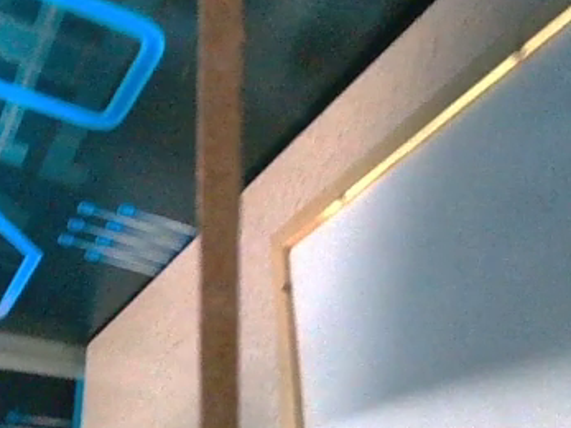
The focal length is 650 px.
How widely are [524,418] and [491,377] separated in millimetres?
28

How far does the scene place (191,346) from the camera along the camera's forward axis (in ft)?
2.174

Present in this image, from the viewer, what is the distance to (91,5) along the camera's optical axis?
0.471m

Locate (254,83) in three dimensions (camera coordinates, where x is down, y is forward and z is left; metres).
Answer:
(-0.107, 0.544, 0.027)

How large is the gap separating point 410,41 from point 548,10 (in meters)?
0.116

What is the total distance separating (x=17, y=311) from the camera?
88.6 centimetres

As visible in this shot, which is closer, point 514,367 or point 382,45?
point 514,367

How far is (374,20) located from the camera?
0.501 meters

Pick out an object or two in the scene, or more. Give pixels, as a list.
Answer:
- brown board [221,172]

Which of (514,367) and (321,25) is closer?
(514,367)

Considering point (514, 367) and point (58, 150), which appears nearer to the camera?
point (514, 367)

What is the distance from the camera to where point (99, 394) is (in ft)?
2.880

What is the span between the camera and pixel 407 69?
0.480m

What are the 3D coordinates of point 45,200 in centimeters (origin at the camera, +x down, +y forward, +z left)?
(-1.5, 66.3, 25.5)

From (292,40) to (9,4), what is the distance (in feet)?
0.695

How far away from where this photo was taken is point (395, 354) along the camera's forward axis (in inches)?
16.14

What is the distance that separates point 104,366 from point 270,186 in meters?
0.450

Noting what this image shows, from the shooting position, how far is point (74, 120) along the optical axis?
56.9 centimetres
